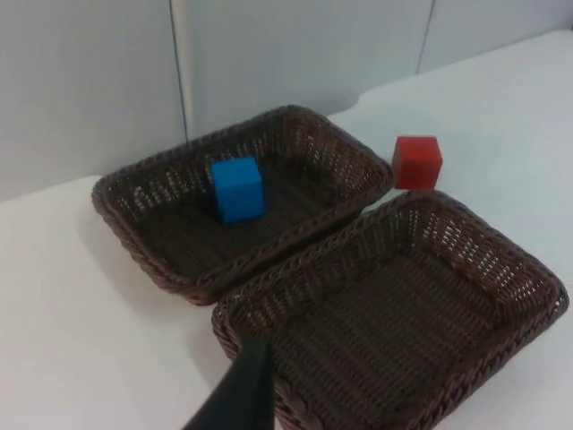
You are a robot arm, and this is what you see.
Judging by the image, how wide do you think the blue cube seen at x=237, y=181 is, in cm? 4.9 centimeters
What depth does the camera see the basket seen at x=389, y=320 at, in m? 0.535 meters
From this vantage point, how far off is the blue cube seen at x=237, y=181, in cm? 58.3 centimeters
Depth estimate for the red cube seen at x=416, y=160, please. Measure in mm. 656 millimeters
